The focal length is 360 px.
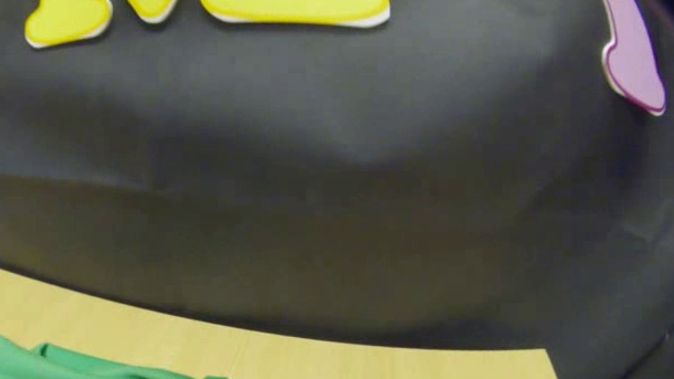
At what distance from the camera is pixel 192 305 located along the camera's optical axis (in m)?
0.359

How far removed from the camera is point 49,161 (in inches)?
11.11

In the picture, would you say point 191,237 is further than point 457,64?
Yes

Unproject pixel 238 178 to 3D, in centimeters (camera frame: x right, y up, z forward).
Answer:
(-8.4, 1.1, 29.7)

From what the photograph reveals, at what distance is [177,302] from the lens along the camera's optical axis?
14.07 inches

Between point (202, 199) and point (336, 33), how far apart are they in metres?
0.202

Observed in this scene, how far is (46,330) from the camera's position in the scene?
0.863 ft

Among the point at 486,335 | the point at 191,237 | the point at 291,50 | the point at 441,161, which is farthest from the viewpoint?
the point at 486,335

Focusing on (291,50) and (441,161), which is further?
(441,161)

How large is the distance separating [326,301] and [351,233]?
9.5 centimetres

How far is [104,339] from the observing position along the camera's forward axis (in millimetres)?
284

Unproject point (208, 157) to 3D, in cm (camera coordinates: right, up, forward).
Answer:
(-10.8, 3.3, 28.8)

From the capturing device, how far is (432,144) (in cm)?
28.5

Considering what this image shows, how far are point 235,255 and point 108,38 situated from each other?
0.271 metres

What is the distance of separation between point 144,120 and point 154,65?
0.058 m

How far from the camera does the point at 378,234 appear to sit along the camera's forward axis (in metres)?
0.320

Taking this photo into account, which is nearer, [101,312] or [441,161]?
[441,161]

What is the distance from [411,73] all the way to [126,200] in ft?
0.966

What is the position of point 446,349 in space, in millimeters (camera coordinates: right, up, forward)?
(158, -213, 395)

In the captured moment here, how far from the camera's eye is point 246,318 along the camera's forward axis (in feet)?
1.205

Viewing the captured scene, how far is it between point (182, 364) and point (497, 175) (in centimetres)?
36.1

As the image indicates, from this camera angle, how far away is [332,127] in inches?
11.05

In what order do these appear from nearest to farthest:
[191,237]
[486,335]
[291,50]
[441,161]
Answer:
[291,50] → [441,161] → [191,237] → [486,335]
